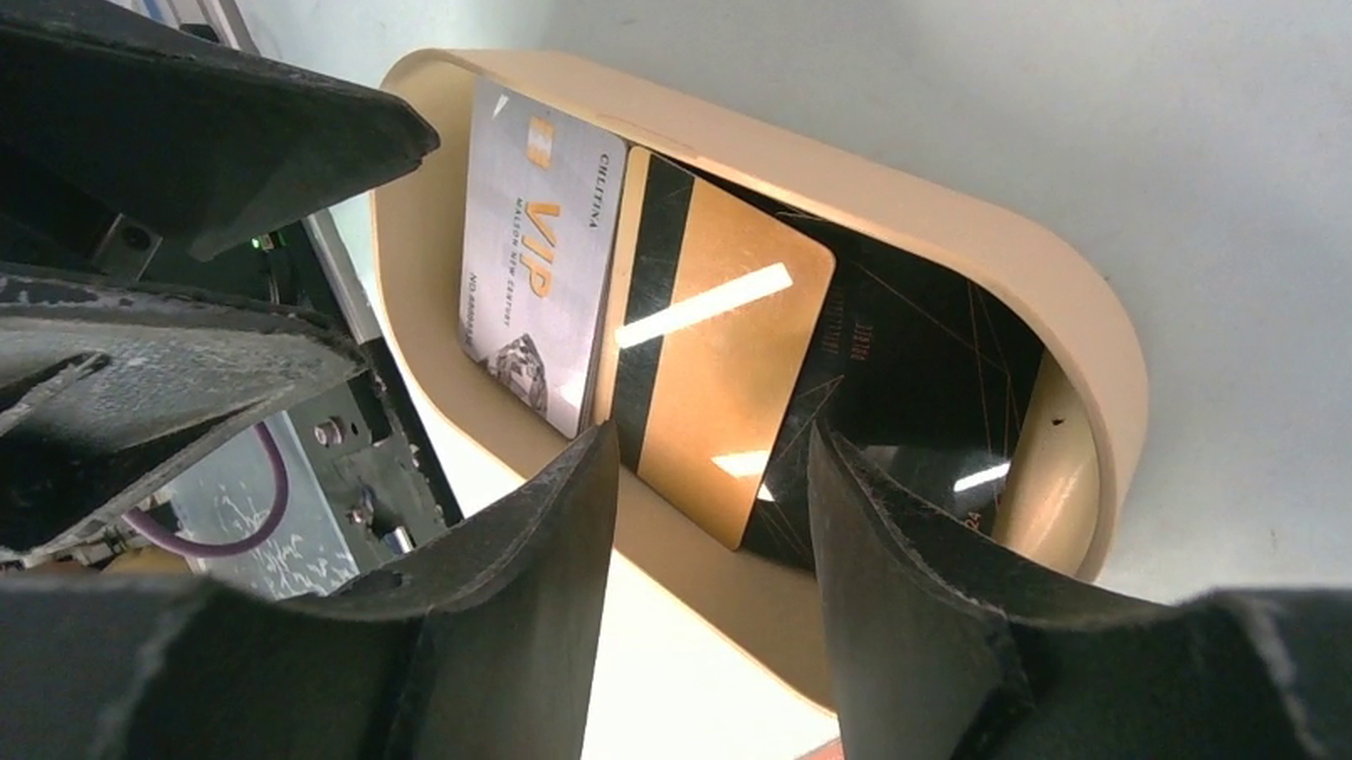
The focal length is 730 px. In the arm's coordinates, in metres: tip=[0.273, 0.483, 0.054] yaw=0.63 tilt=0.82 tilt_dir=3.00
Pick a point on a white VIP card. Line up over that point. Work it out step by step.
White VIP card: at (547, 162)
Going straight down, the gripper lands at: (746, 418)
Offset right in the picture ≈ -0.056 m
Offset up in the picture ≈ 0.052 m
Picture right, in the arm's axes = (cos(yaw), sin(yaw)) = (cos(0.63), sin(0.63)) = (0.808, 0.589)
Picture up, in the arm's axes = (-sin(yaw), cos(yaw)) = (-0.589, 0.808)
Move = offset right × picture right + offset up × picture up = -0.056 × (0.808, 0.589) + 0.052 × (-0.589, 0.808) = (-0.076, 0.009) m
Target = tip + move = (0.273, 0.483) + (-0.076, 0.009) = (0.197, 0.492) m
Length of the move = √((-0.076)² + 0.009²) = 0.077 m
Lined up to begin with (within 0.02 m)? 0.077 ≥ 0.02, so no
